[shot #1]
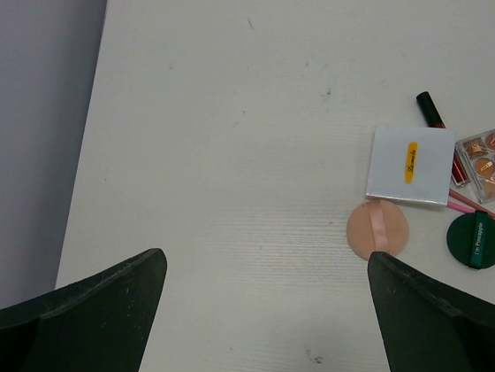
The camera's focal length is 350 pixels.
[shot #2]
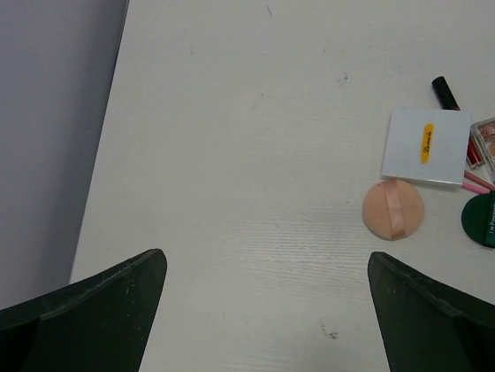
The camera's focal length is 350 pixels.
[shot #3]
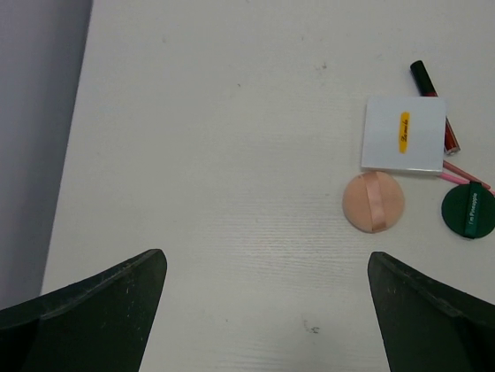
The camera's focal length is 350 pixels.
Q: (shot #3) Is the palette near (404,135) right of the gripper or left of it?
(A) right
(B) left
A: (A)
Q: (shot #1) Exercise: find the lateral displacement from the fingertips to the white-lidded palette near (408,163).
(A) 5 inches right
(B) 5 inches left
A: (A)
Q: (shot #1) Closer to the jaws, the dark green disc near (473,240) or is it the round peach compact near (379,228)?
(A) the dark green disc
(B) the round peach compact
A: (B)
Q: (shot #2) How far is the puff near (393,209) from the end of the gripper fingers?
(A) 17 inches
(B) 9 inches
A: (B)
